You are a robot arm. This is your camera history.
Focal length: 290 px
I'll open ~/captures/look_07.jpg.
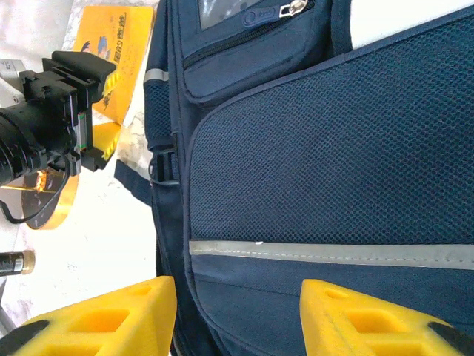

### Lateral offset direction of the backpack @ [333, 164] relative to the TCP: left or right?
The lateral correction needed for the backpack @ [333, 164] is to the right.

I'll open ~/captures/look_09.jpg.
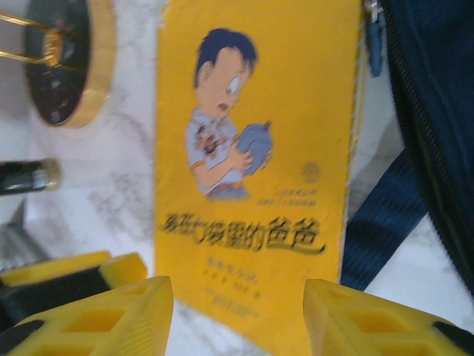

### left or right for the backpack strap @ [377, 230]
To bring the tool in line with the backpack strap @ [377, 230], nudge it right.

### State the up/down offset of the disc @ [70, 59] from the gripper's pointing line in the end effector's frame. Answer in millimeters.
In the gripper's frame, the disc @ [70, 59] sits relative to its pointing line, up or down, at 62 mm up.

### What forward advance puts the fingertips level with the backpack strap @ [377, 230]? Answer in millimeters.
For the fingertips to be even with the backpack strap @ [377, 230], the arm must advance 48 mm.

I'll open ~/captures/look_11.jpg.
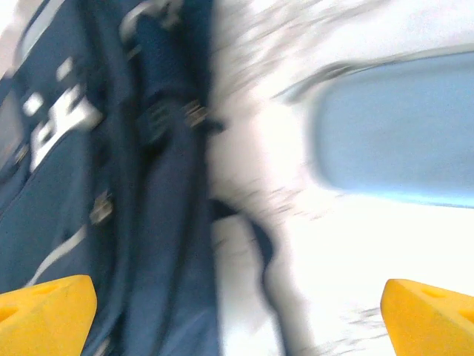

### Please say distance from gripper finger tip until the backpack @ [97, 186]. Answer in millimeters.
Straight-line range from the fingertips to the backpack @ [97, 186]: 157 mm.

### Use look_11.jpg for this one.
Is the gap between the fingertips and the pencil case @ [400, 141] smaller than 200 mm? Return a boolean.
true

